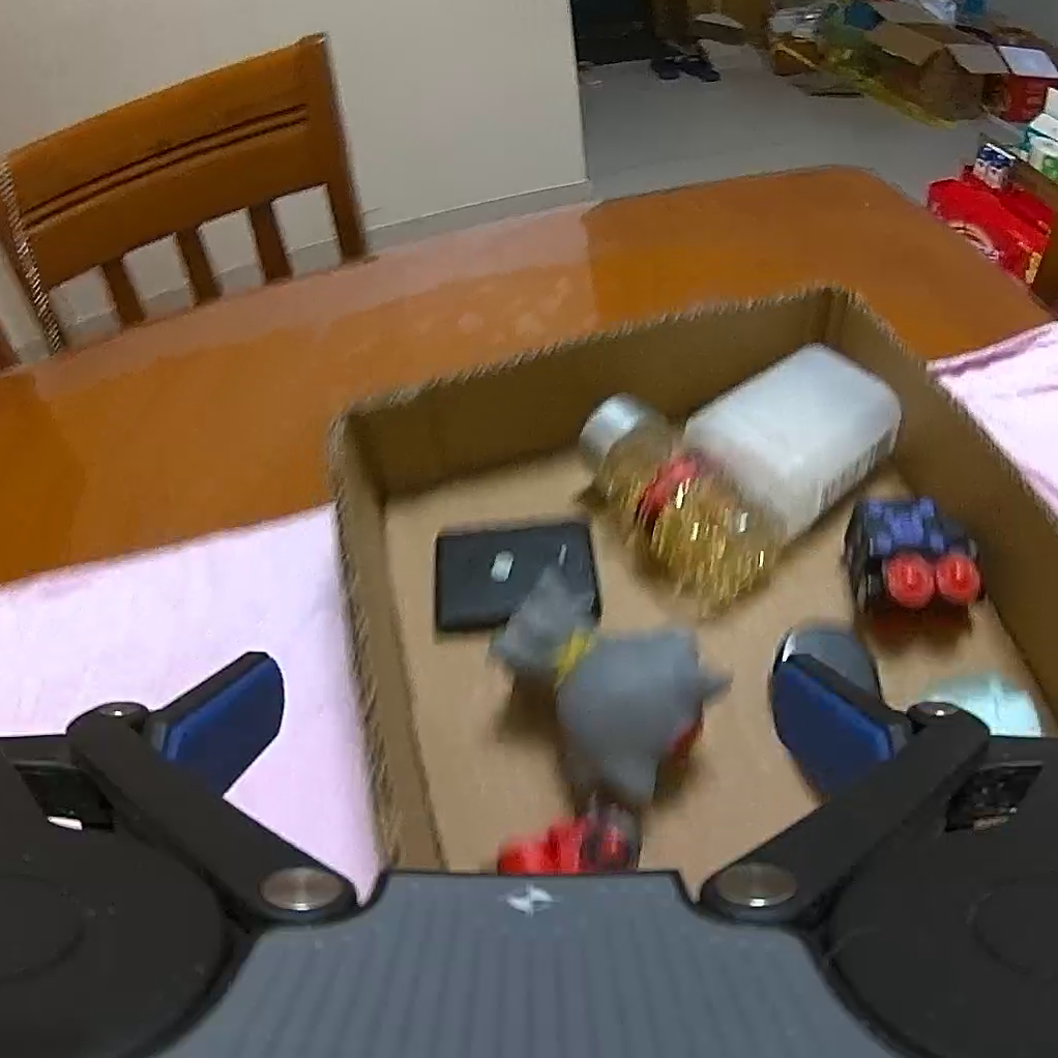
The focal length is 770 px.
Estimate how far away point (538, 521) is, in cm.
33.2
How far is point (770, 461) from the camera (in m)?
0.295
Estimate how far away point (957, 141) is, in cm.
236.2
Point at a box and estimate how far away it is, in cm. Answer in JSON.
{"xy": [465, 766], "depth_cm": 26.6}
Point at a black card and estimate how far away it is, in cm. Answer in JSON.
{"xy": [488, 569], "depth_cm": 31.6}
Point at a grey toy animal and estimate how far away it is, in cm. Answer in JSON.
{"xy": [632, 696], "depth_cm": 23.5}
